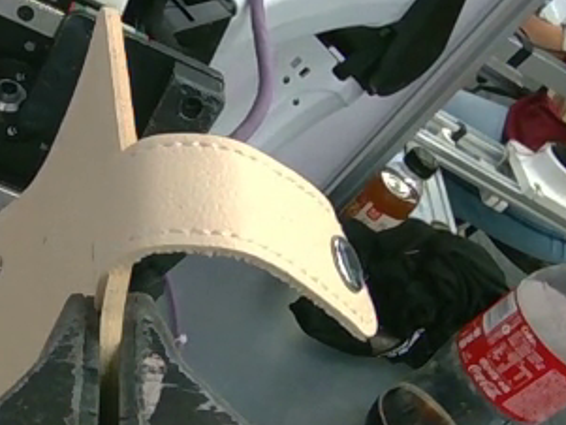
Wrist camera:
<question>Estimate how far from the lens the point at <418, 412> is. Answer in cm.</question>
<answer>approximately 84.8 cm</answer>
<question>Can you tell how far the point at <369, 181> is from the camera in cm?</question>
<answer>approximately 101.1 cm</answer>
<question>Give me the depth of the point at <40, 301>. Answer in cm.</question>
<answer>approximately 15.6 cm</answer>
